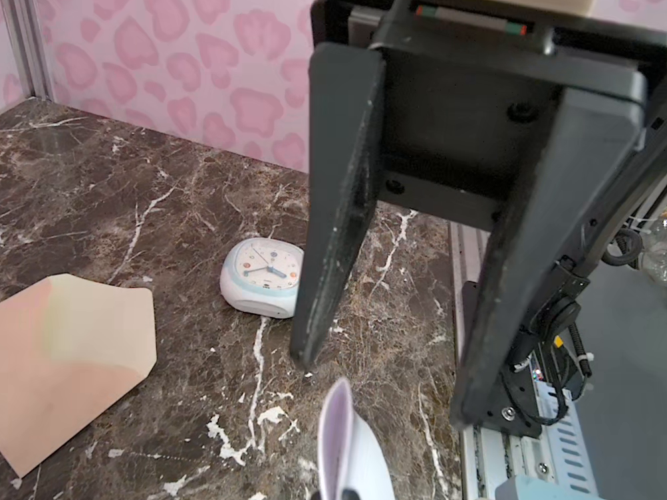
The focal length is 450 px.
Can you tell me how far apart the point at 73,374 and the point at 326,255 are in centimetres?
38.3

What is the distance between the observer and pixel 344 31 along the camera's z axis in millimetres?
137

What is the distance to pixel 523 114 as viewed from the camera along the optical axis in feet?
0.391

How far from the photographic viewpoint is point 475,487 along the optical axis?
1.309ft

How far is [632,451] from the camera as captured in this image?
459 mm

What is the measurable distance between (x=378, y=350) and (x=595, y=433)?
0.239 meters

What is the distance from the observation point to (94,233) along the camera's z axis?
0.537m

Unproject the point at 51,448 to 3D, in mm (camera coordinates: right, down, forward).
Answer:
(-226, 149, 353)

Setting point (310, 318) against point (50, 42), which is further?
point (50, 42)

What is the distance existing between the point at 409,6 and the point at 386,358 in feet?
1.333

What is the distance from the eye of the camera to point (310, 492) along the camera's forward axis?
1.217ft

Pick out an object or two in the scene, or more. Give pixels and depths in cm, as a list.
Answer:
- envelope (41, 365): 39.7 cm

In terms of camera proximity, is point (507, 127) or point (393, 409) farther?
point (393, 409)

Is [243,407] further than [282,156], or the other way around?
[282,156]

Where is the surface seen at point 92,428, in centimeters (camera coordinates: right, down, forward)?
(-20.3, 14.1, 37.4)

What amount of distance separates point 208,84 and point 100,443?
54.8 centimetres

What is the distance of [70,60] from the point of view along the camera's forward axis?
0.748m

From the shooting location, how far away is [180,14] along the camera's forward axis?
0.684 metres
